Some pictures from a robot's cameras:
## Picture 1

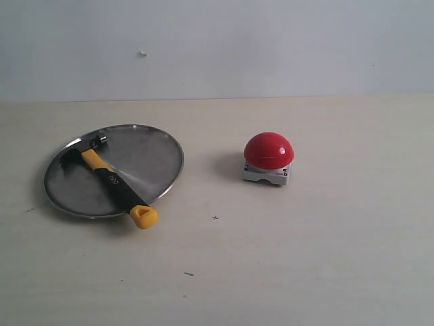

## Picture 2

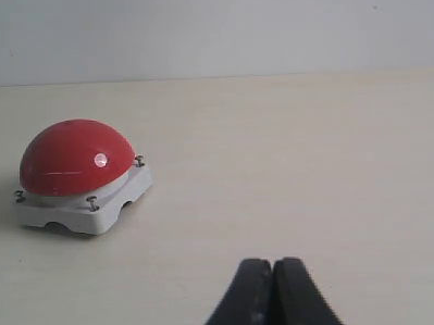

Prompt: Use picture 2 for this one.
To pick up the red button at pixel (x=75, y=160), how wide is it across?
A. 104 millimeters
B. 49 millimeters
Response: A

